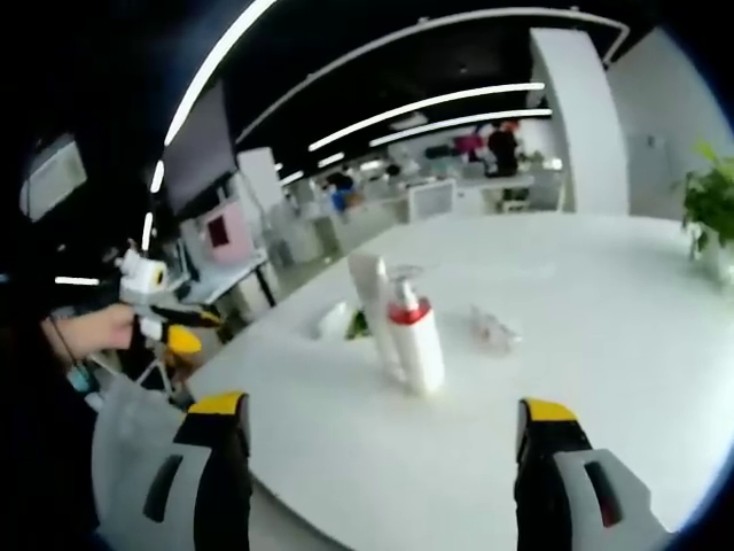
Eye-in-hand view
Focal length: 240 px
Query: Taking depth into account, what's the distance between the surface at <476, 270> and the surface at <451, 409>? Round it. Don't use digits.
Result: Thirty-nine centimetres.
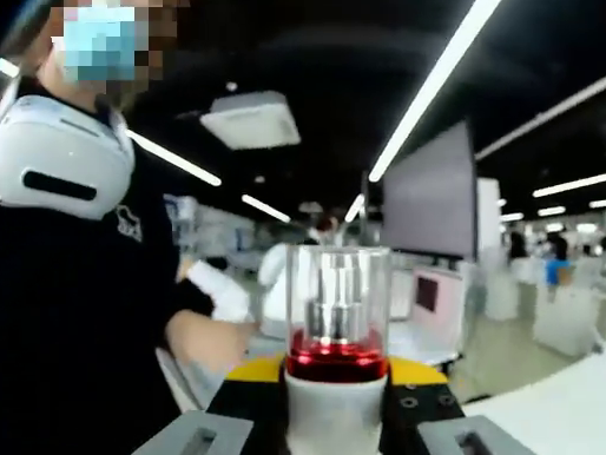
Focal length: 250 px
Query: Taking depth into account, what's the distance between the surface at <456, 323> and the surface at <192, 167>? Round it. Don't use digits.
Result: Four hundred sixty-nine centimetres.
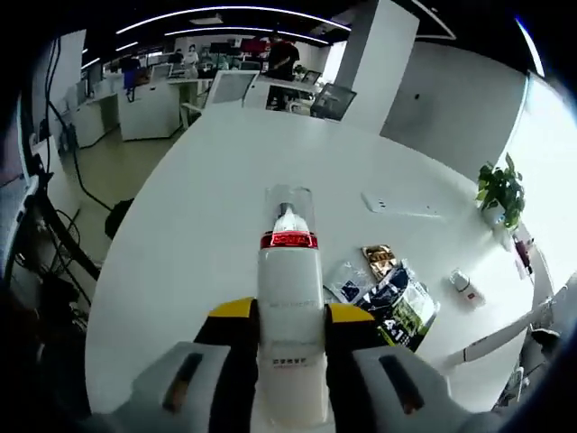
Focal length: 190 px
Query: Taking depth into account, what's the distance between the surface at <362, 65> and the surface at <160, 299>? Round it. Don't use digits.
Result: Two hundred eighty-seven centimetres.
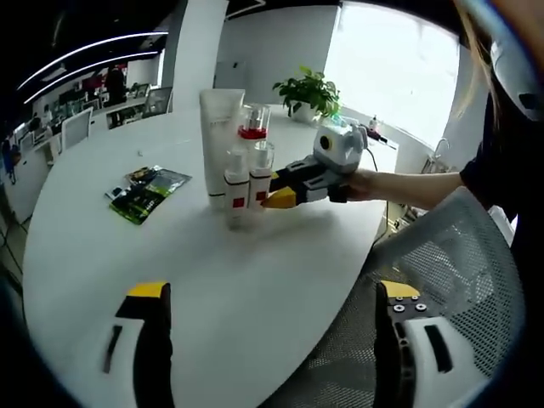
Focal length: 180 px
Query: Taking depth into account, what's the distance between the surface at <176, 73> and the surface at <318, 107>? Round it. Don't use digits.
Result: Two hundred thirty-nine centimetres.
